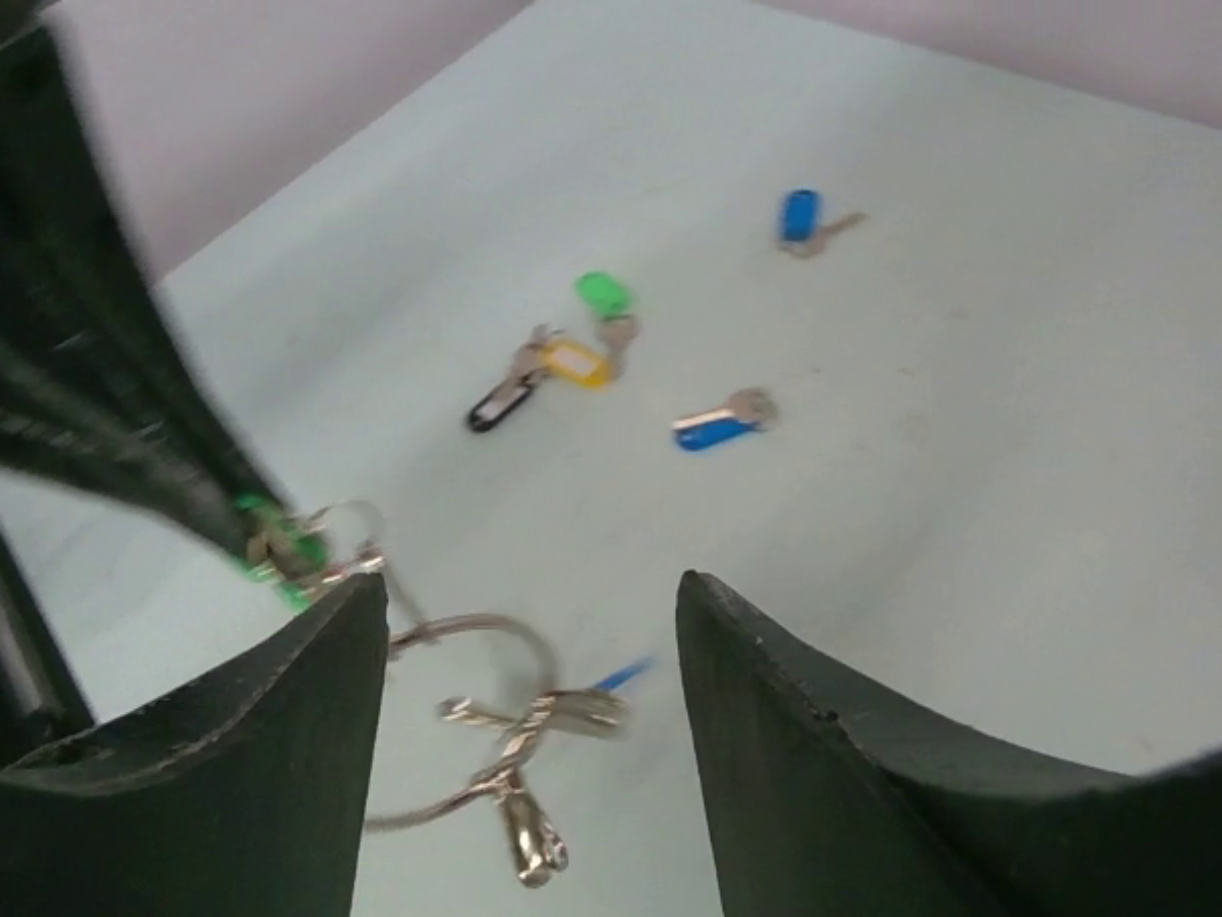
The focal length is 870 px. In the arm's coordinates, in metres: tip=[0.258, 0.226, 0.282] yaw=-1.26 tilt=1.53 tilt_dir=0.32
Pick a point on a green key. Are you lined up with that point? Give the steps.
Green key: at (601, 292)
Spot straight below the gripper: (708, 909)
Offset right in the picture ≈ -0.024 m
Offset up in the picture ≈ 0.363 m
Picture right, in the arm's axes = (cos(yaw), sin(yaw)) = (cos(-1.26), sin(-1.26)) = (0.306, -0.952)
Picture up, in the arm's axes = (-sin(yaw), cos(yaw)) = (0.952, 0.306)
Move = offset right × picture right + offset up × picture up = -0.024 × (0.306, -0.952) + 0.363 × (0.952, 0.306) = (0.338, 0.134) m
Target = tip + move = (0.258, 0.226) + (0.338, 0.134) = (0.596, 0.360) m
Length of the move = √(0.338² + 0.134²) = 0.364 m
Lined up (within 0.02 m)? 0.364 ≥ 0.02, so no
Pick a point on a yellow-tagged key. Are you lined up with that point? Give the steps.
Yellow-tagged key: at (573, 359)
Spot straight below the gripper: (708, 909)
Offset right in the picture ≈ -0.045 m
Offset up in the picture ≈ 0.310 m
Picture right, in the arm's axes = (cos(yaw), sin(yaw)) = (cos(-1.26), sin(-1.26)) = (0.306, -0.952)
Picture up, in the arm's axes = (-sin(yaw), cos(yaw)) = (0.952, 0.306)
Move = offset right × picture right + offset up × picture up = -0.045 × (0.306, -0.952) + 0.310 × (0.952, 0.306) = (0.281, 0.138) m
Target = tip + move = (0.258, 0.226) + (0.281, 0.138) = (0.539, 0.364) m
Length of the move = √(0.281² + 0.138²) = 0.313 m
Lined up (within 0.02 m)? 0.313 ≥ 0.02, so no
